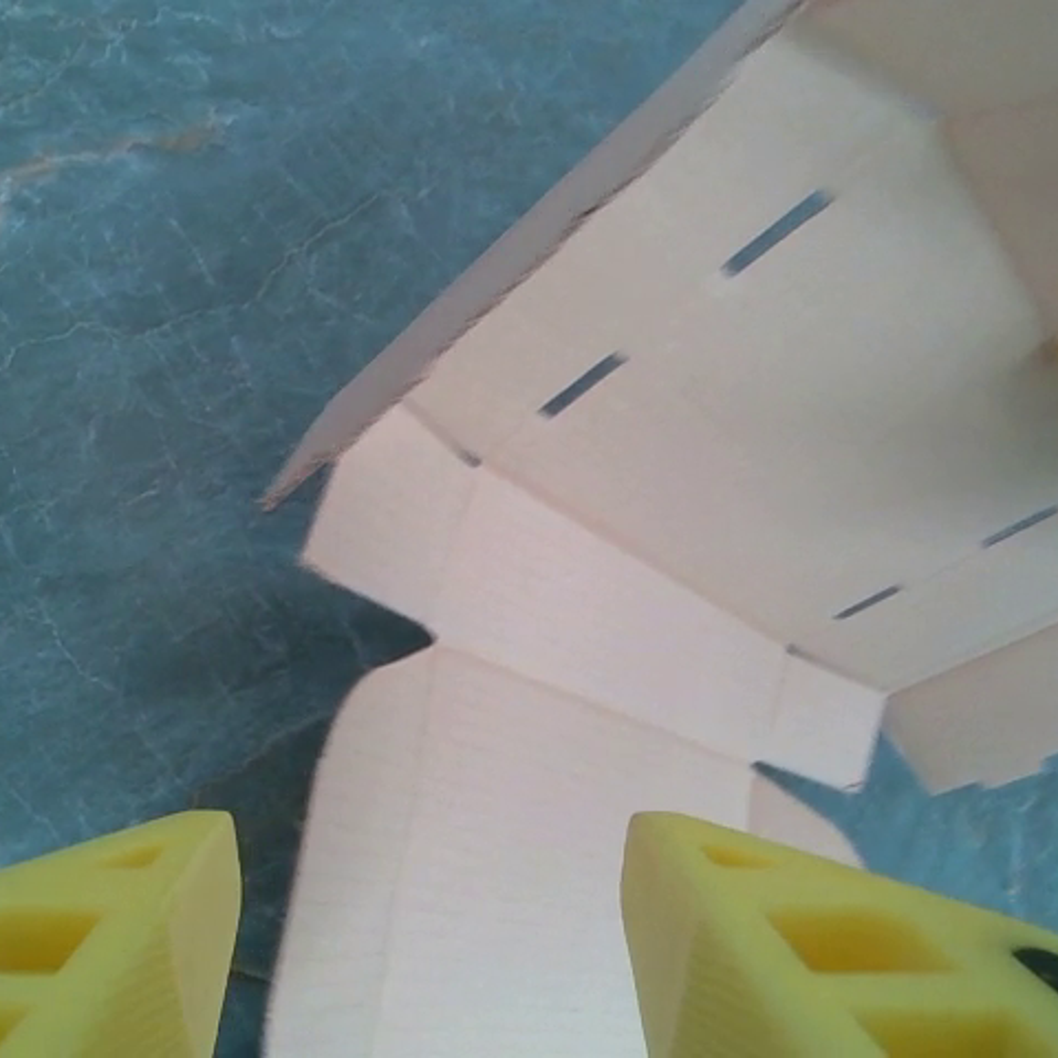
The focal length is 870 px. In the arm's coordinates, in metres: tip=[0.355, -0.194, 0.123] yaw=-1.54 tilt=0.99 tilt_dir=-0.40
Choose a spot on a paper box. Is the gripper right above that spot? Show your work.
Paper box: pixel (673, 508)
Spot straight below the gripper: (150, 877)
Error right in the image ≈ 0.104 m
Error up in the image ≈ 0.085 m
Image right, in the arm's axes = (cos(yaw), sin(yaw)) = (cos(-1.54), sin(-1.54)) = (0.031, -1.000)
Image up, in the arm's axes = (-sin(yaw), cos(yaw)) = (1.000, 0.031)
Move = error right × image right + error up × image up = 0.104 × (0.031, -1.000) + 0.085 × (1.000, 0.031) = (0.088, -0.101) m
New position = tip + move = (0.355, -0.194) + (0.088, -0.101) = (0.443, -0.295) m
Distance to move = √(0.088² + (-0.101)²) = 0.134 m
Lined up (within 0.02 m)? 0.134 ≥ 0.02, so no
